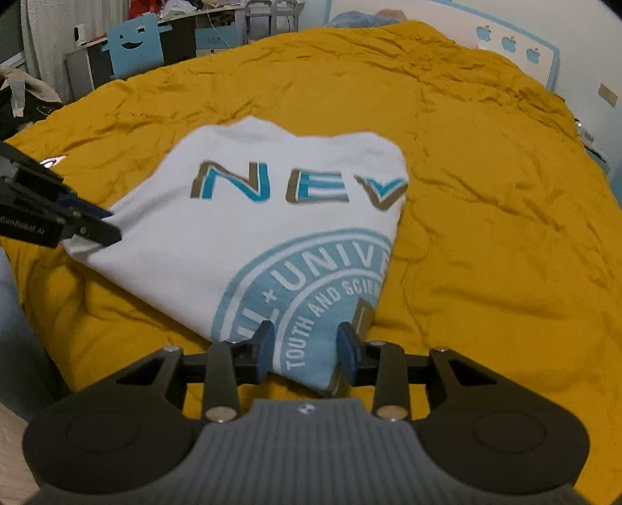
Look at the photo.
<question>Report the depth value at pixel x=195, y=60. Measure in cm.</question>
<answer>Approximately 74.5 cm.</answer>
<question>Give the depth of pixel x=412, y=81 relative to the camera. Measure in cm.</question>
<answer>Roughly 74.7 cm.</answer>
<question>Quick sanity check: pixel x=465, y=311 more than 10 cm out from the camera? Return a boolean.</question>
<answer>true</answer>
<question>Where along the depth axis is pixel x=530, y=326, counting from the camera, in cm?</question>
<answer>Its depth is about 18.6 cm.</answer>
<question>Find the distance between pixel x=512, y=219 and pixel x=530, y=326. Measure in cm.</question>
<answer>About 17.7 cm apart.</answer>
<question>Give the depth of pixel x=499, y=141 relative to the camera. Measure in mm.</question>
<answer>About 470 mm.</answer>
